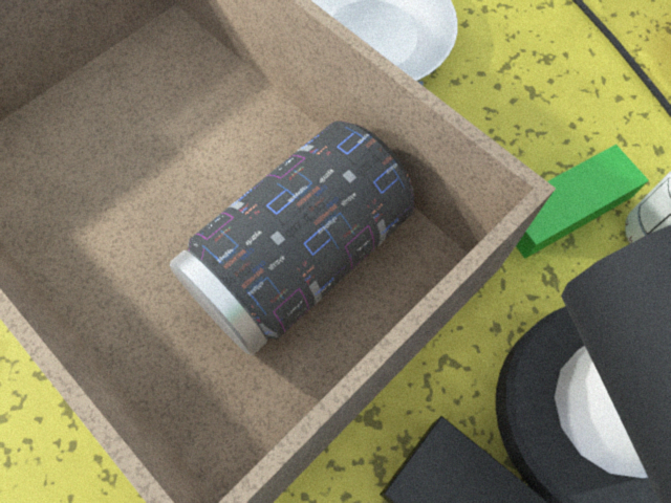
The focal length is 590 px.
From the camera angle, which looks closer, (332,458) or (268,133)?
(332,458)

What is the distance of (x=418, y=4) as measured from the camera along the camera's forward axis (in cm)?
52.7

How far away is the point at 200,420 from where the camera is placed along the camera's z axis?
15.35 inches

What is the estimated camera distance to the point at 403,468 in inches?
13.64

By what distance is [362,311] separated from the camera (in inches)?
16.54

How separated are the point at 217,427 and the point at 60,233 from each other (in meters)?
0.19

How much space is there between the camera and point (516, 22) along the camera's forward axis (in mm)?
532

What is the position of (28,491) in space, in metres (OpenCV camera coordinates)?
(-0.195, 0.153, 0.375)

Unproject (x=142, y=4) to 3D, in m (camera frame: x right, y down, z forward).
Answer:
(-0.167, -0.213, 0.509)

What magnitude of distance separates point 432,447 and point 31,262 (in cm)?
31.4

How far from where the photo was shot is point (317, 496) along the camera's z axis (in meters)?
0.37

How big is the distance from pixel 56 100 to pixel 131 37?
87 millimetres

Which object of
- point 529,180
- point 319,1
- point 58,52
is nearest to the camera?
point 529,180

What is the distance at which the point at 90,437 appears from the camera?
388 mm

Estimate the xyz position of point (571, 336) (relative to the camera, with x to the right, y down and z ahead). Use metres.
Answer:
(0.153, 0.055, 0.380)

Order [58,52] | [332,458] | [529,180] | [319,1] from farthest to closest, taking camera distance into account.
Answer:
[319,1] > [58,52] > [332,458] > [529,180]

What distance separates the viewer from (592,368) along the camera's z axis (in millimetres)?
316

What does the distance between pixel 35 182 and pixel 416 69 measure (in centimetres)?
32.0

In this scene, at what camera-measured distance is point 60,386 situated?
11.13 inches

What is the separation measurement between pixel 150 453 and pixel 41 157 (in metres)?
0.28

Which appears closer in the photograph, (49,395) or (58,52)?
(49,395)

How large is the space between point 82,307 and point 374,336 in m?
0.21

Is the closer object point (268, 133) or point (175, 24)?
point (268, 133)
